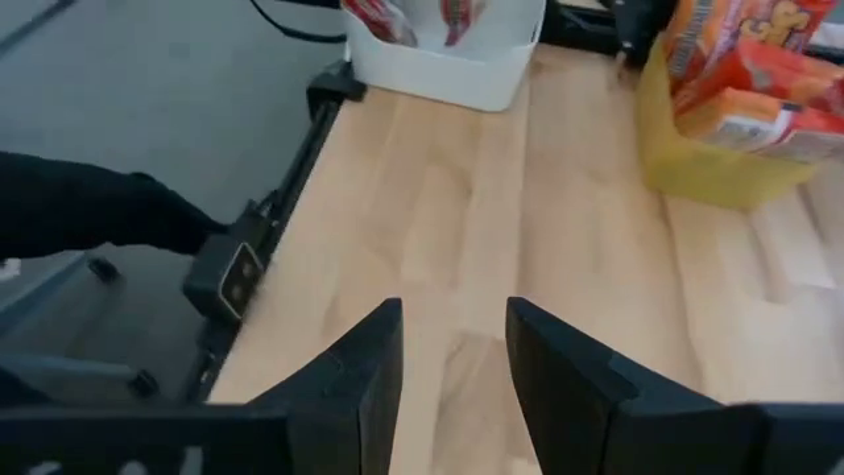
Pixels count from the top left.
offset to the white bin at pixel (x=467, y=74), gripper frame = right 38 millimetres, up 60 millimetres, forward 373 millimetres
vertical aim offset for the orange-edged packet at pixel (x=760, y=67), gripper frame = up 65 millimetres
the small yellow plastic bin at pixel (x=722, y=177) left/right of gripper = right
sideways move to the orange-edged packet at pixel (x=760, y=67) = right 250 millimetres
forward gripper travel left to the small yellow plastic bin at pixel (x=722, y=177) = 273 millimetres
